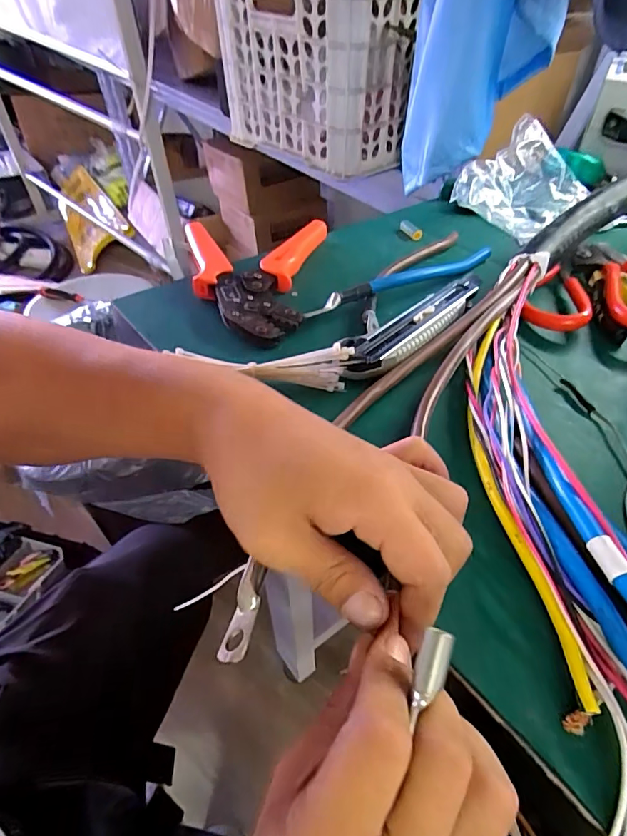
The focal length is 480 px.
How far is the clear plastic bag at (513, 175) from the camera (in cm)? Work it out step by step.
Edges: (449, 201), (544, 127)
True size parallel to the image plane ≈ 12.7 cm
Size in pixels = √((544 − 449)² + (201 − 127)²) = 120 px
Depth = focal length × true size / size in pixels = 480 × 12.7 / 120 = 50.8 cm
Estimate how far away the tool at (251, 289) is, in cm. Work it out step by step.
Edges: (184, 233), (327, 233)
True size parallel to the image plane ≈ 12.0 cm
Size in pixels = 327 − 184 = 143 px
Depth = focal length × true size / size in pixels = 480 × 12.0 / 143 = 40.3 cm
